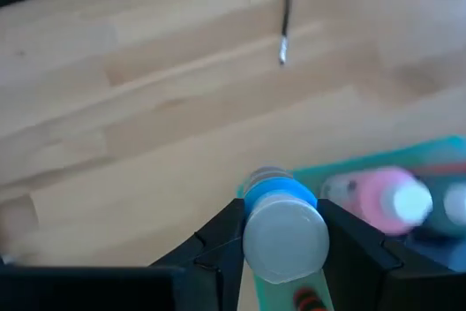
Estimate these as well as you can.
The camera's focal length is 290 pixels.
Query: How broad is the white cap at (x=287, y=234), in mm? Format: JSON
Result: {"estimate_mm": 27}
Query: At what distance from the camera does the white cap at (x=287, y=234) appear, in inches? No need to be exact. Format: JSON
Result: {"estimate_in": 3}
